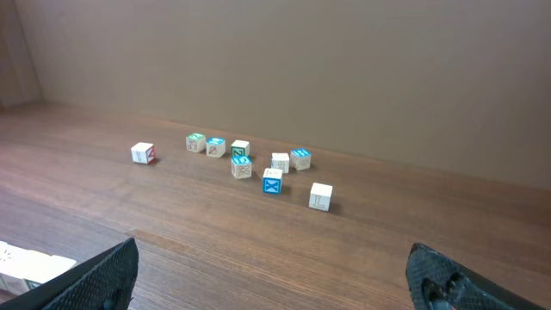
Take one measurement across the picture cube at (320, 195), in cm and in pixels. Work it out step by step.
Physical span ≈ 3.8 cm
Opposite edges: (318, 208), (322, 184)
Span in pixels = √((322 - 318)² + (208 - 184)²) = 24 px
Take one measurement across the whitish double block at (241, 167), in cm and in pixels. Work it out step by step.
Physical span ≈ 4.0 cm
Opposite edges: (241, 156), (241, 178)
Span in pixels = 178 - 156 = 22 px
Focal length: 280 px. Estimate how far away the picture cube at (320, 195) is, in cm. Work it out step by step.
Distance = focal length × physical span / span in pixels = 280 × 3.8 / 24 = 44.3 cm
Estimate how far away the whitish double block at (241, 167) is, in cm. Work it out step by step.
Distance = focal length × physical span / span in pixels = 280 × 4.0 / 22 = 50.9 cm
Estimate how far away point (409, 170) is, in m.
0.562
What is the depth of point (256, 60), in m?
0.610
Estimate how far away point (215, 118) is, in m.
0.707
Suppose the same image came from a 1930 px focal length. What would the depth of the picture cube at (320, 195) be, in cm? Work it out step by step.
Distance = focal length × physical span / span in pixels = 1930 × 3.8 / 24 = 305.6 cm
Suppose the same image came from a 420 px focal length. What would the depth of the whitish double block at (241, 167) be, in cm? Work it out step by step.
Distance = focal length × physical span / span in pixels = 420 × 4.0 / 22 = 76.4 cm
